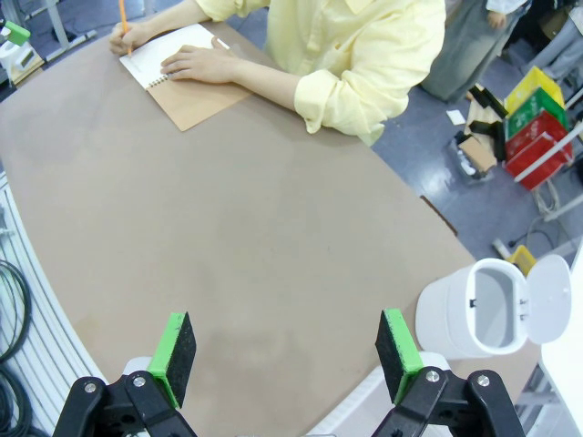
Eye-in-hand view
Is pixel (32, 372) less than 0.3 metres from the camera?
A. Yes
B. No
B
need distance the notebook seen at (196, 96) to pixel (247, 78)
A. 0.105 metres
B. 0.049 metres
A
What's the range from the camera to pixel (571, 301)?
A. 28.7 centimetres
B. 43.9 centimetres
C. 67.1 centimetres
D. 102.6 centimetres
A
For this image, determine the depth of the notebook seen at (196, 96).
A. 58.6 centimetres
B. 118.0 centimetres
A
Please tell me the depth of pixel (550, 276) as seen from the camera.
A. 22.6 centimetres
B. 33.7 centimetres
B
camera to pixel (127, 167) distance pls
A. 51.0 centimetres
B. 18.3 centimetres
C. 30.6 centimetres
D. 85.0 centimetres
A
